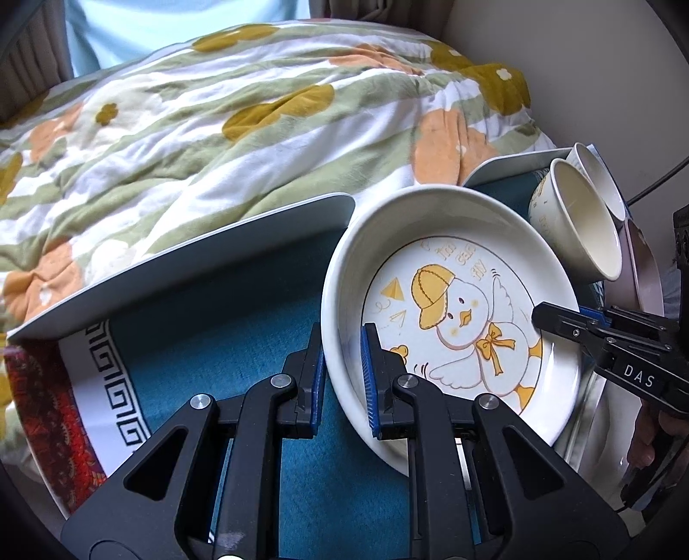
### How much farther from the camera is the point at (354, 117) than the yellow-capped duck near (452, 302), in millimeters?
~268 millimetres.

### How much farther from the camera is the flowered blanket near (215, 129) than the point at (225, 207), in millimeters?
~86 millimetres.

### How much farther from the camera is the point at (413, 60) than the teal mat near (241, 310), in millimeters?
~517 millimetres.

